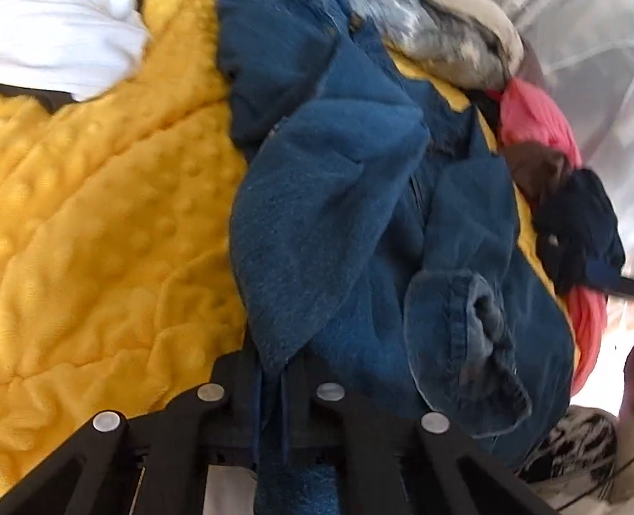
<question>What's the camera's distance to the pink cloth at (537, 117)? Roughly is fine. Write numbers in words.</question>
<answer>fifty-eight centimetres</answer>
<question>Range to point (495, 159)? Roughly is fine. Write numbers in words.</question>
<answer>thirty-nine centimetres</answer>
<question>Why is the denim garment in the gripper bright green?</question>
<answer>It isn't green; it's blue.</answer>
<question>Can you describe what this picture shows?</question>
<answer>A black gripper is holding a blue denim garment that lies on a bumpy yellow blanket, with other clothes and fabrics piled around it.</answer>
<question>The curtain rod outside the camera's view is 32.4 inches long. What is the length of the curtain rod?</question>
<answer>The curtain rod is 32.4 inches long.</answer>
